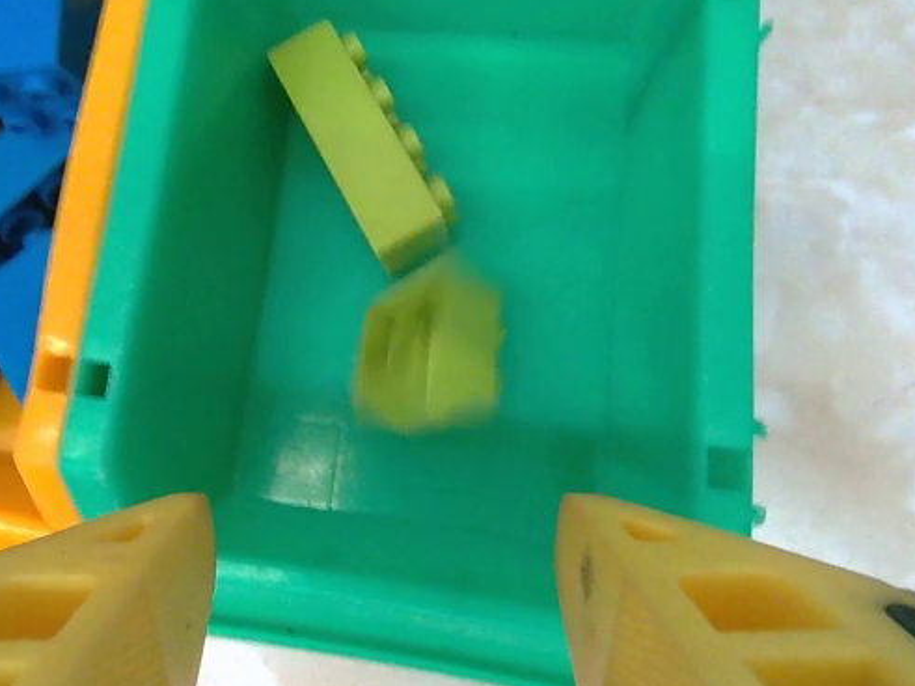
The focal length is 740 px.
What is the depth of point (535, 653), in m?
0.152
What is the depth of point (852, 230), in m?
0.198
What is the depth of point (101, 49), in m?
0.153
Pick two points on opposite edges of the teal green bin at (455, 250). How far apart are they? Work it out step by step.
Real size ≈ 11.8 cm
Edges: (105, 241), (749, 259)
Size in the image = √((749 − 105)² + (259 − 241)²) = 644 px
